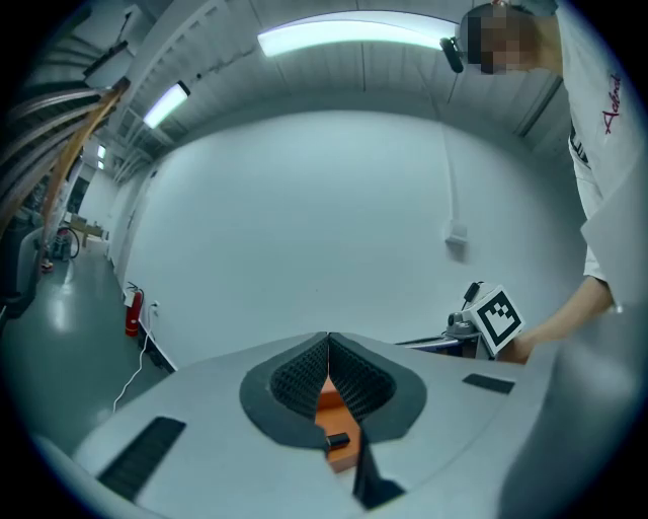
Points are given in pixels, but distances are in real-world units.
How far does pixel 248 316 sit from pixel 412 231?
83.0cm

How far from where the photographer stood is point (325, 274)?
0.63 m

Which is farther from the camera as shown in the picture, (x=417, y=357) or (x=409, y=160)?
(x=409, y=160)

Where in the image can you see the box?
[326, 414]

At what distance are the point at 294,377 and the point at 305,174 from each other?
0.87 m

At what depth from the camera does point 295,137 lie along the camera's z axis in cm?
87.0

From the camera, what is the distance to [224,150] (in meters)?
1.03

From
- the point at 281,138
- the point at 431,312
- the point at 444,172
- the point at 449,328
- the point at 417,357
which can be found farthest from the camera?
the point at 281,138

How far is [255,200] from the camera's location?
0.80 meters

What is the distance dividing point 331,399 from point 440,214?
780mm

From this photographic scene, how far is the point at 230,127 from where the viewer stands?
3.742 feet

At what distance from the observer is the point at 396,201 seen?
2.101 ft

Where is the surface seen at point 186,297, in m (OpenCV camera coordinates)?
(-0.878, 0.257, 0.755)

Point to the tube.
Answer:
[338,440]

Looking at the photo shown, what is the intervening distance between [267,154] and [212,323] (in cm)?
109.0

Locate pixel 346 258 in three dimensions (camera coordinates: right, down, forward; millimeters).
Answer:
(86, 8, 625)

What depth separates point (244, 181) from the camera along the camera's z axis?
2.802ft

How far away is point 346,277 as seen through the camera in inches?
23.98

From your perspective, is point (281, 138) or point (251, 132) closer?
point (281, 138)
